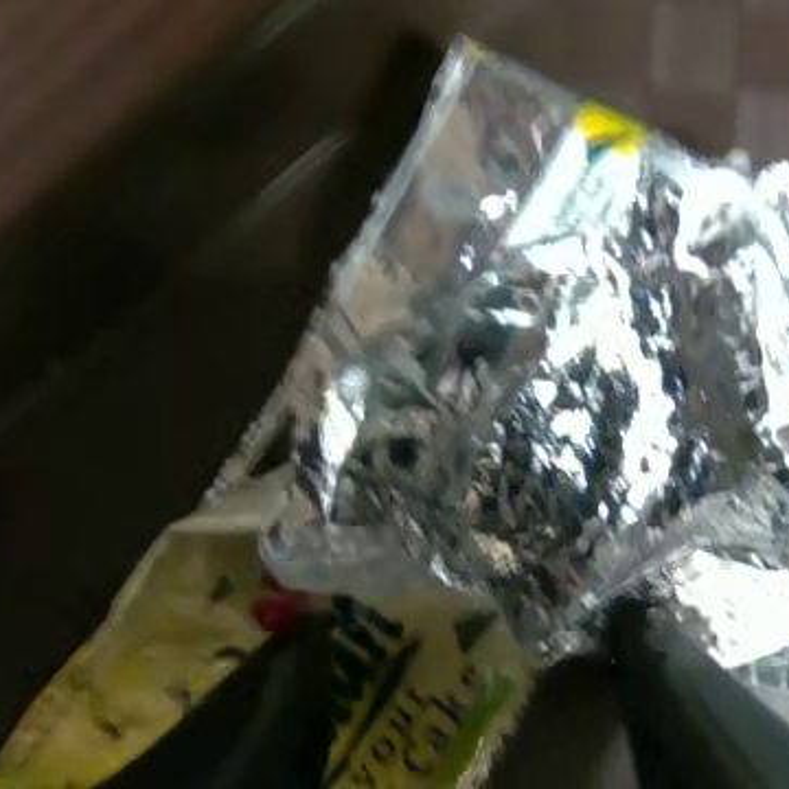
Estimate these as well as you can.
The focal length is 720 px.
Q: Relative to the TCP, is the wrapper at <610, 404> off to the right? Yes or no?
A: yes
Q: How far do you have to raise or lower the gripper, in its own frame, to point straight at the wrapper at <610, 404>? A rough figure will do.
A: 4 cm up
